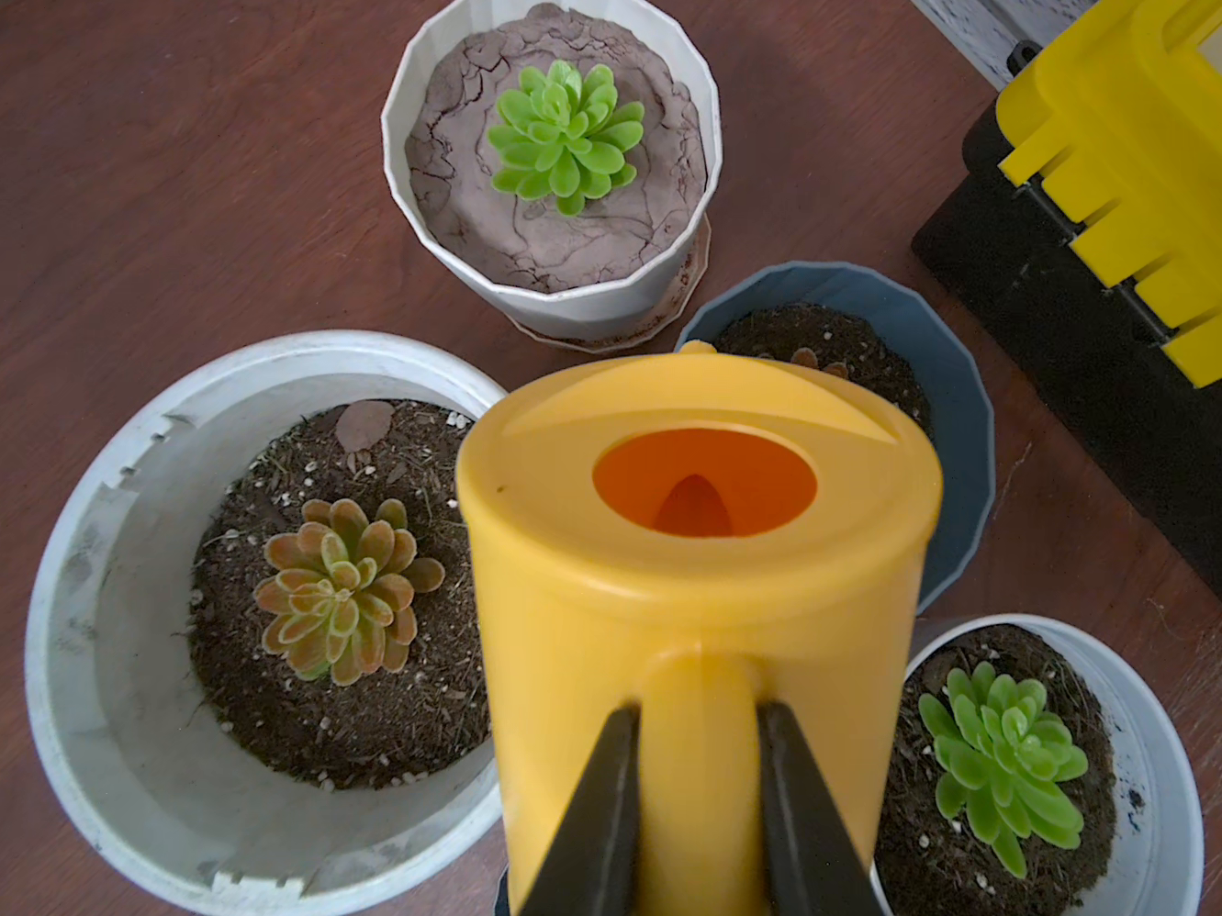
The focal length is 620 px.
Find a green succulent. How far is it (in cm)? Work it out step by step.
Location: (563, 141)
Edges: (497, 108), (624, 154)
Apparent size = sqrt((624 - 497)**2 + (154 - 108)**2) = 135 px
True size ~ 5.7 cm
Distance from the camera = focal length * true size / apparent size = 620 * 5.7 / 135 = 26.2 cm
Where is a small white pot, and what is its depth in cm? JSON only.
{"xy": [245, 845], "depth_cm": 19.4}
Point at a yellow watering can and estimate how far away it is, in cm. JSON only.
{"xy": [673, 650], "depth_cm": 7.3}
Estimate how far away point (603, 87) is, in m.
0.257
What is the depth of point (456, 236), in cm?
26.5
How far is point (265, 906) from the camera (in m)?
0.182
